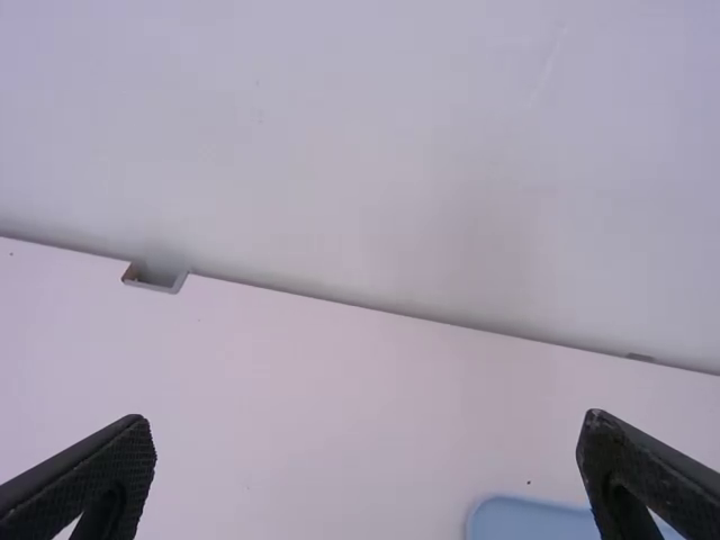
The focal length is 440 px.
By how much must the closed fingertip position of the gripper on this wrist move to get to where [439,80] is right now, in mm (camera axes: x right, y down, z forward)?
(59, -185, 244)

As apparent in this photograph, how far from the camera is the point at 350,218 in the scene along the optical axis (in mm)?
444

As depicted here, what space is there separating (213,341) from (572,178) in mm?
374

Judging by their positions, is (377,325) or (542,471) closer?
(542,471)

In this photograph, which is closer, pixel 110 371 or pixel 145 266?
pixel 110 371

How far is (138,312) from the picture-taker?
459 mm

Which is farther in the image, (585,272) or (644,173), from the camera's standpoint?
(585,272)

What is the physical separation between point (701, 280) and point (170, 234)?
56.3cm

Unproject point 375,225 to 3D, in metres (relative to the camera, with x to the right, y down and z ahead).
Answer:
(0.014, -0.050, 0.446)

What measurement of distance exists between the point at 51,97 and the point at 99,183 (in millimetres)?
91

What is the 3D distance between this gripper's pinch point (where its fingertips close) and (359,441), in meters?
0.331

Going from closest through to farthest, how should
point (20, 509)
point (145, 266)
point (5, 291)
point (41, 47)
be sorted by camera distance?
point (20, 509)
point (41, 47)
point (5, 291)
point (145, 266)

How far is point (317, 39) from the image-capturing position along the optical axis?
0.329 m

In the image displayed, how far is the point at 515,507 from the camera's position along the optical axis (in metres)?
0.380

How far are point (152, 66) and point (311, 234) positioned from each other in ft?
0.672

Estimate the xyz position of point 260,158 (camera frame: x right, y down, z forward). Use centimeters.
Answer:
(-9.3, -10.8, 40.8)

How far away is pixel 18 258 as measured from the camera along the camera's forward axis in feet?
1.578

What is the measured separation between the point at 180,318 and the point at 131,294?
65mm

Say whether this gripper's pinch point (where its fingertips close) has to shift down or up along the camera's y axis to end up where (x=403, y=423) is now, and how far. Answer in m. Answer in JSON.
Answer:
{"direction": "down", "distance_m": 0.107}

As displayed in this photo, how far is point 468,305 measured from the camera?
1.673 feet

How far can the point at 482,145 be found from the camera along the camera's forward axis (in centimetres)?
37.2

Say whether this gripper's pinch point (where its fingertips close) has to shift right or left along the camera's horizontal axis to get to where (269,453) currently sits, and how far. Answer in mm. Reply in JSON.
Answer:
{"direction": "left", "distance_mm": 81}

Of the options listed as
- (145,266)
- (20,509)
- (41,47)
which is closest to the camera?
(20,509)

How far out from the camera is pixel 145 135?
0.407 meters

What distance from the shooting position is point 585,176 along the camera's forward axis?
37.8 cm

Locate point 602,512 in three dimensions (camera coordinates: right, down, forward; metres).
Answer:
(0.047, 0.046, 0.086)

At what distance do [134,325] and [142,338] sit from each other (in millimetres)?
19
